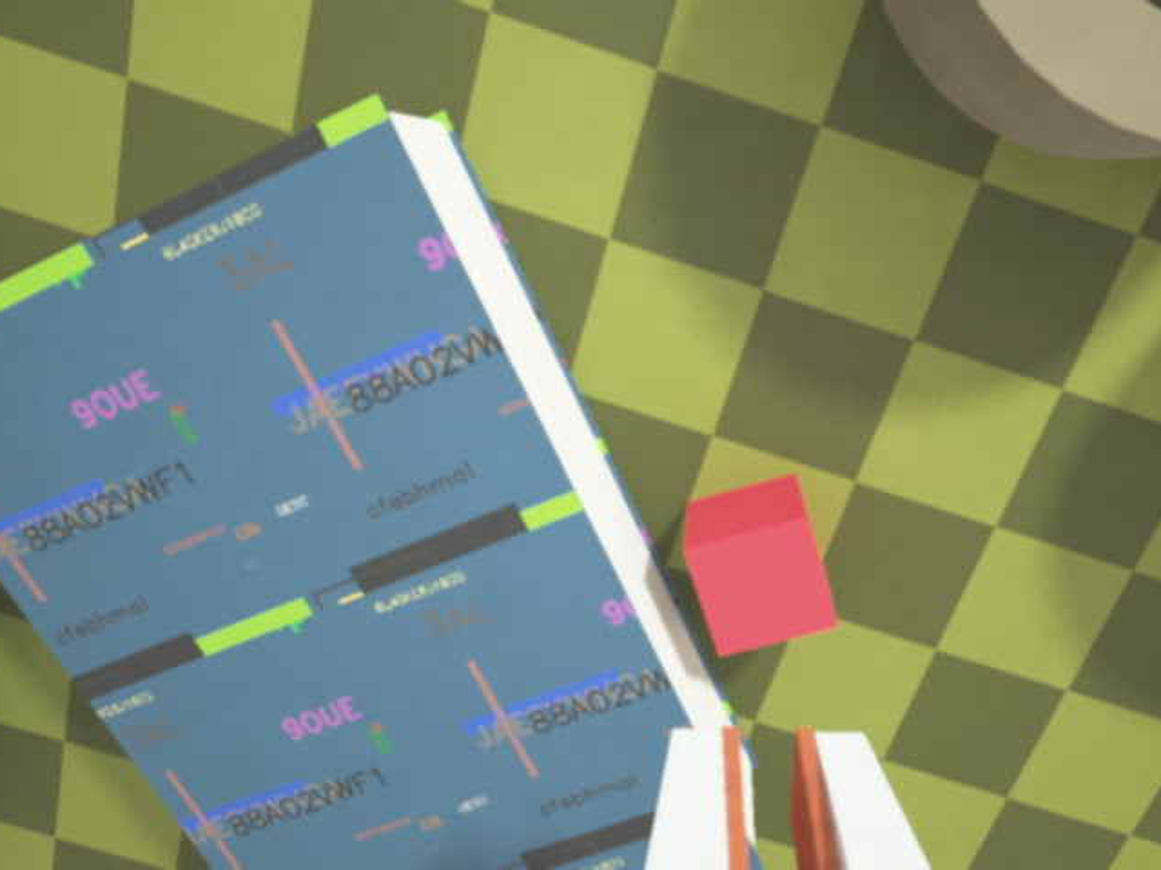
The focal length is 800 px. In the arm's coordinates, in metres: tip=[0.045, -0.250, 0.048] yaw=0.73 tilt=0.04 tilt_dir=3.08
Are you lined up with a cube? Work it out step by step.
Cube: pixel (757, 566)
Going straight down, the gripper lands at: (750, 558)
Gap right in the image ≈ 0.001 m
Gap up in the image ≈ -0.002 m
Image right, in the arm's axes = (cos(yaw), sin(yaw)) = (cos(0.73), sin(0.73)) = (0.745, 0.667)
Image up, in the arm's axes = (-sin(yaw), cos(yaw)) = (-0.667, 0.745)
Move = gap right × image right + gap up × image up = 0.001 × (0.745, 0.667) + (-0.002) × (-0.667, 0.745) = (0.002, -0.001) m
Goal = tip + move = (0.045, -0.250) + (0.002, -0.001) = (0.047, -0.251) m
Length of the move = √(0.002² + (-0.001)²) = 0.002 m
Lined up (within 0.02 m)? 0.002 < 0.02, so yes
